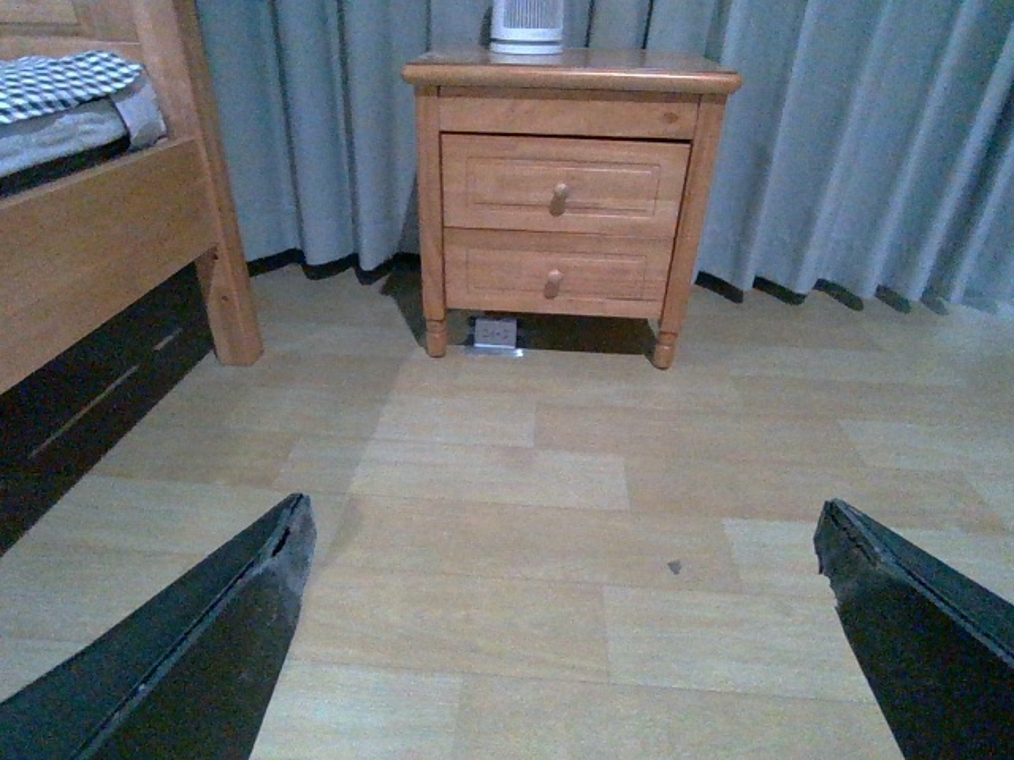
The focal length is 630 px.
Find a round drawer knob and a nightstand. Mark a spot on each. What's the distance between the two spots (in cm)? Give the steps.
Round drawer knob: pixel (555, 277), depth: about 104.9 cm
Nightstand: pixel (564, 165), depth: about 95.9 cm
Difference across the image: about 15.6 cm
Depth difference = 104.9 - 95.9 = 9.0 cm
Total distance = sqrt(difference across the image^2 + depth difference^2) = sqrt(15.6^2 + 9.0^2) = 18.0 cm
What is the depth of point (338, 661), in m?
0.647
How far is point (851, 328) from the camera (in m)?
1.345
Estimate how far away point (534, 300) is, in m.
1.084
